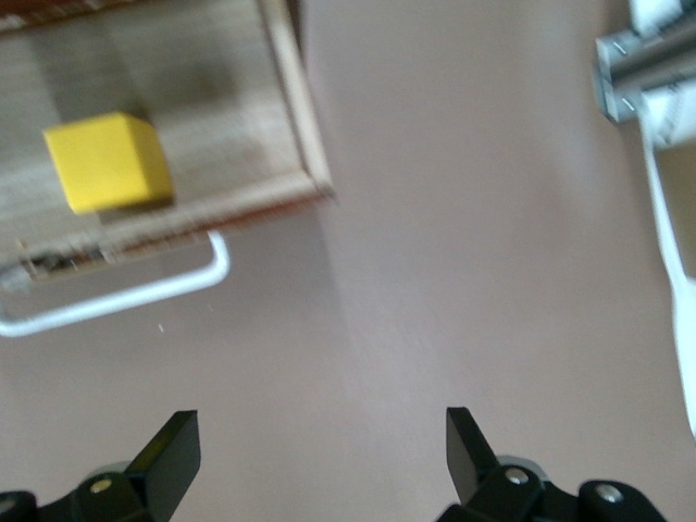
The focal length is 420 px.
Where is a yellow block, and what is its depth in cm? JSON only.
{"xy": [110, 162], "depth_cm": 19.2}
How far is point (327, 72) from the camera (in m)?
0.418
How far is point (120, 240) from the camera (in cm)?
25.3
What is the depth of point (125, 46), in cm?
28.8
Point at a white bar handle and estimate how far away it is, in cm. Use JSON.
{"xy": [201, 277], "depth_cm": 29.0}
